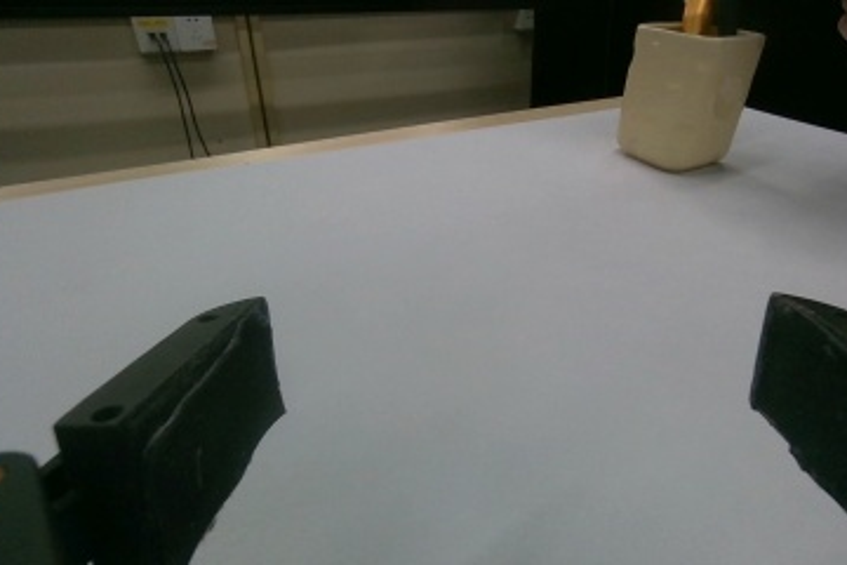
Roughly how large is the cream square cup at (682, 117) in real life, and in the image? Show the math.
True size ~ 10.5 cm
Opposite edges: (671, 171), (700, 35)
Size in pixels = sqrt((700 - 671)**2 + (171 - 35)**2) = 139 px
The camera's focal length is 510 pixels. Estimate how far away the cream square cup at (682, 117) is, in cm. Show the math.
Distance = focal length * true size / size in pixels = 510 * 10.5 / 139 = 38.5 cm
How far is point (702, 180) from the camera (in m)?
0.430
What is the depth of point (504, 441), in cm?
19.6
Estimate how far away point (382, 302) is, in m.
0.268
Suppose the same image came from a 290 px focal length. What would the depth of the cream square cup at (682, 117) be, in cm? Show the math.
Distance = focal length * true size / size in pixels = 290 * 10.5 / 139 = 21.9 cm
